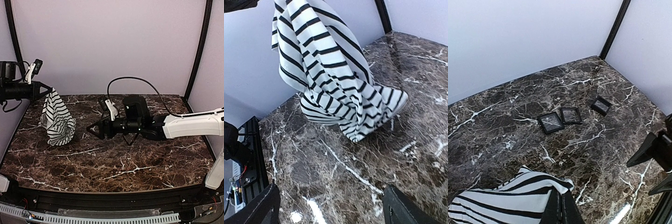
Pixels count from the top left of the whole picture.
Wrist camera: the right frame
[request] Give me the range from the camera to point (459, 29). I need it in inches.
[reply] 13.3 inches from the camera.
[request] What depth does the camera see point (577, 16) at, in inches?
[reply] It's 23.2 inches away.
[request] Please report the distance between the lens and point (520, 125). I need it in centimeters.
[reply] Point (520, 125) sits about 49.6 centimeters away.
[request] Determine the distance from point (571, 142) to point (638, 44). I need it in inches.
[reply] Roughly 26.0 inches.
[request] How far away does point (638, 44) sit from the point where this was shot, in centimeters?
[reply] About 75.3 centimeters from the camera.
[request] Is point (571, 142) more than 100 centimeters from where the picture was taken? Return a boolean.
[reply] false
